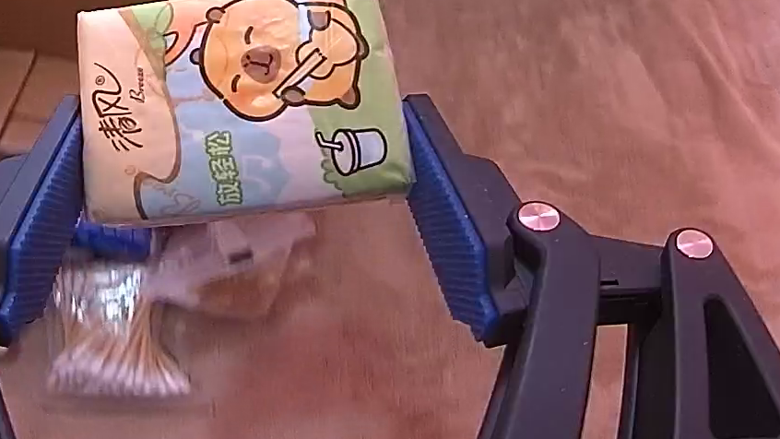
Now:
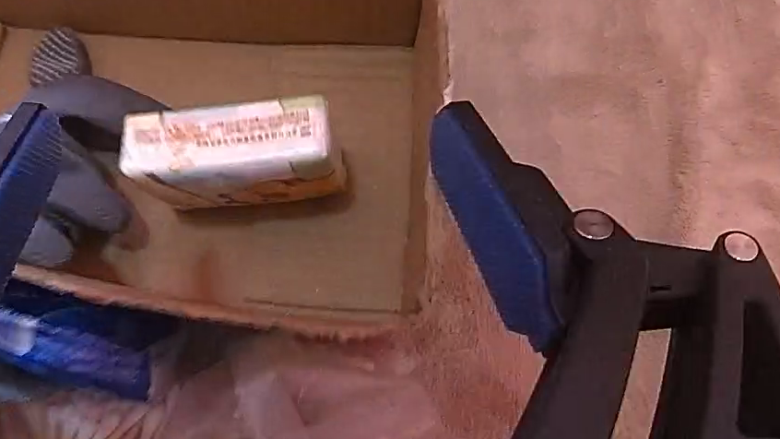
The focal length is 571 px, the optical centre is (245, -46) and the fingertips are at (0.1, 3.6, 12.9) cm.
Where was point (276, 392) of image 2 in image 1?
[229, 222]
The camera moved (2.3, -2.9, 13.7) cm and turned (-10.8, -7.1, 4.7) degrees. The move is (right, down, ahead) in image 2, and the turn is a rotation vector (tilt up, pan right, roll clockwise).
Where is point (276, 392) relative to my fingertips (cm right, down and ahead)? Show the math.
In image 1: (229, 222)
Lens distortion: too large to triangulate
Estimated depth: about 10.1 cm
Right of the camera: about 0.7 cm
Down from the camera: about 9.9 cm
Offset = (right, down, depth) - fingertips = (0.7, 9.9, 10.1) - (0.1, 3.6, 12.9) = (0.6, 6.3, -2.8) cm
Between the fingers? no
